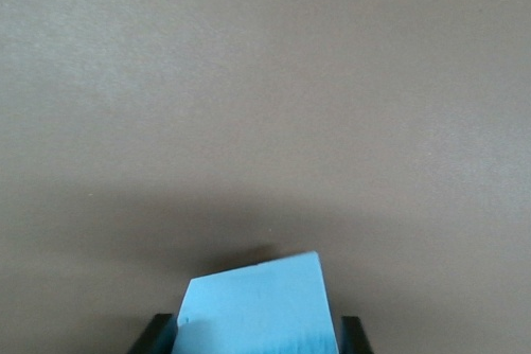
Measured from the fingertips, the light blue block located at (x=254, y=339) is 25 mm away.
